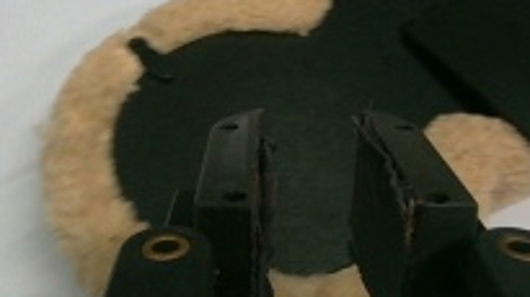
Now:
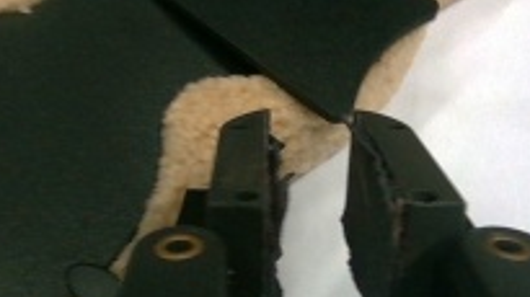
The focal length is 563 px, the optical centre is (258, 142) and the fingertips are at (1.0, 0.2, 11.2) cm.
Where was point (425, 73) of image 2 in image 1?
out of view
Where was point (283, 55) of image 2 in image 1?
[521, 104]
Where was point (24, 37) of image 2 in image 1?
[303, 55]
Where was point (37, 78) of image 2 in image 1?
[316, 89]
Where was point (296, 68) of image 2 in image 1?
out of view
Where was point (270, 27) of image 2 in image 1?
[508, 80]
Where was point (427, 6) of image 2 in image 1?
out of view
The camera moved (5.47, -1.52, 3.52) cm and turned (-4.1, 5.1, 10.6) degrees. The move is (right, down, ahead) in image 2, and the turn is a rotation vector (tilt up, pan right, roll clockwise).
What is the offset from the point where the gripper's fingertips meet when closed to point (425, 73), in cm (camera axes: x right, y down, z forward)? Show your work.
In image 1: out of view, so can't triangulate
Depth by eye ≈ 18.3 cm
Right of the camera = (x - centre x) * depth / focal length = (425 - 258) * 18.3 / 563 = 5.4 cm
Down from the camera = (y - centre y) * depth / focal length = (73 - 142) * 18.3 / 563 = -2.2 cm
From the fingertips = (right, down, depth) - fingertips = (5.4, -2.2, 18.3) - (1.0, 0.2, 11.2) = (4.4, -2.4, 7.1) cm
Between the fingers? no
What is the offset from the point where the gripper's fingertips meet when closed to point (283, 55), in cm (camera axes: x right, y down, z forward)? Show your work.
In image 1: (521, 104)
Lens distortion: small
With the camera's turn undone = (521, 104) rotated by (4.1, -5.1, -10.6) degrees = (450, 23)
Parallax in x = 450 - 283 = 167 px
Pixels from centre = 450 - 258 = 192 px
Depth = (focal length * move right - pixels from centre * move ahead) / parallax = (563 * 5.47 - 192 * 3.52) / 167 = (3079.61 - 675.84) / 167 = 2403.77 / 167 = 14.4 cm
Right of the camera = (x - centre x) * depth / focal length = (283 - 258) * 14.4 / 563 = 0.6 cm
Down from the camera = (y - centre y) * depth / focal length = (55 - 142) * 14.4 / 563 = -2.2 cm
From the fingertips = (right, down, depth) - fingertips = (0.6, -2.2, 14.4) - (1.0, 0.2, 11.2) = (-0.4, -2.4, 3.2) cm
Between the fingers? no
